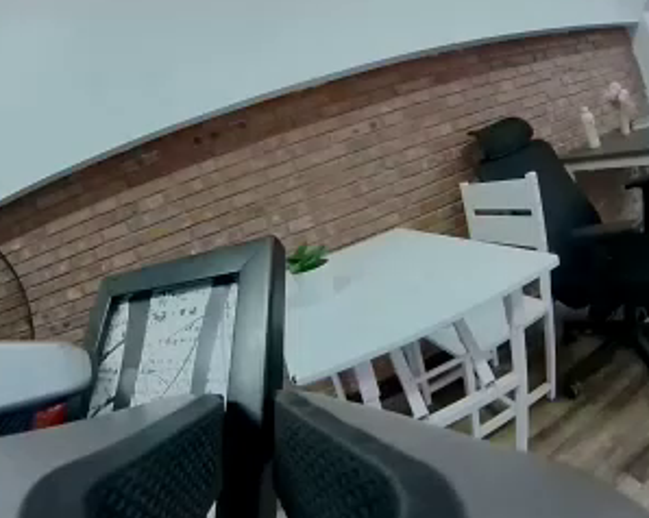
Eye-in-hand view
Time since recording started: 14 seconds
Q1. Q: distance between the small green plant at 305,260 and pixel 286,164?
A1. 593 millimetres

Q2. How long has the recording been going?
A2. 14 seconds

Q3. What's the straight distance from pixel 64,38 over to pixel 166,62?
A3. 447 millimetres

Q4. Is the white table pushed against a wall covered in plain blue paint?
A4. No, it's a brick wall.

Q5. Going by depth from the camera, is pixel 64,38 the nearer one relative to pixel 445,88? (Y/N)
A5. Y

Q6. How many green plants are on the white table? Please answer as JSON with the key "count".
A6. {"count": 1}

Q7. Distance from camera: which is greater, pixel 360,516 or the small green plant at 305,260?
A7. the small green plant at 305,260

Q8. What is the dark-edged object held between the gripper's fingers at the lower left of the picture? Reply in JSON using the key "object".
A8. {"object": "picture frame"}

